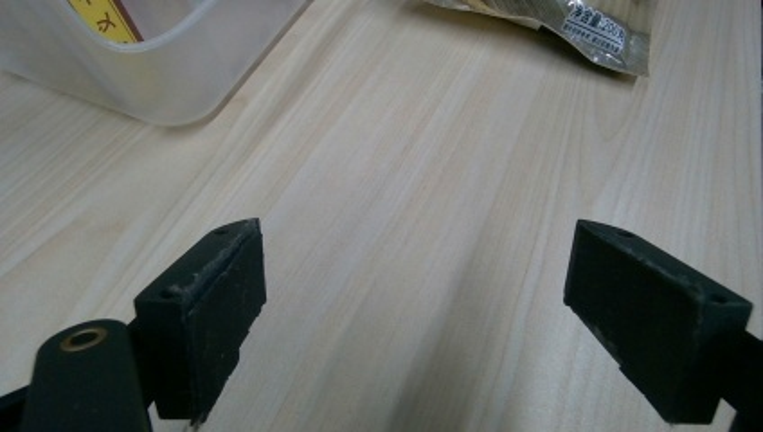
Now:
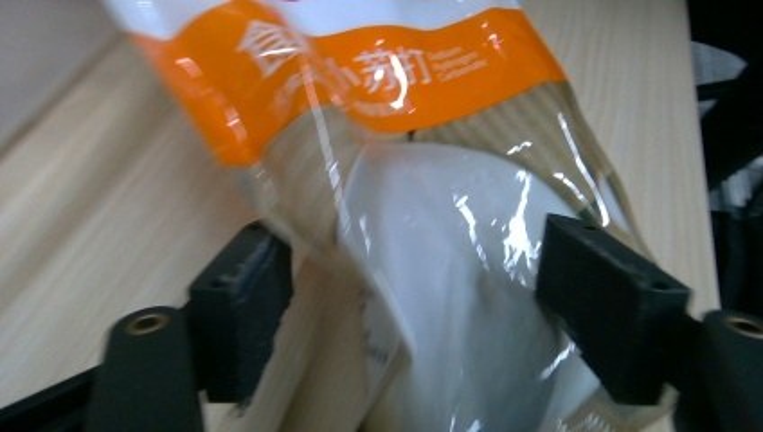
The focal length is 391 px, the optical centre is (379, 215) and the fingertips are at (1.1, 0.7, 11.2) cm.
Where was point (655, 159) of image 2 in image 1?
[707, 63]
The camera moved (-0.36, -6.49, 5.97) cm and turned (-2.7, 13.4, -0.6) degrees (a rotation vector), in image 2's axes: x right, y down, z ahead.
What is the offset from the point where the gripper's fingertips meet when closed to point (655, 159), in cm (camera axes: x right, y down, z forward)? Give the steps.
Match in image 1: (707, 63)
Lens distortion: small
Without the rotation = (707, 63) rotated by (2.7, -13.4, 0.6) degrees = (580, 68)
Shift in y = 68 − 159 = -91 px
Pixels from centre = 68 − 215 = -147 px
Depth = (focal length × move down − pixels from centre × move ahead) ÷ shift = (391 × (-6.49) − (-147) × 5.97) ÷ (-91) = (-2537.59 − (-877.59)) ÷ (-91) = -1660 ÷ (-91) = 18.2 cm
Right of the camera ≈ 13.0 cm
Down from the camera ≈ -2.6 cm
Offset = (right, down, depth) − fingertips = (13.0, -2.6, 18.2) − (1.1, 0.7, 11.2) = (11.9, -3.3, 7.0) cm
Between the fingers? no
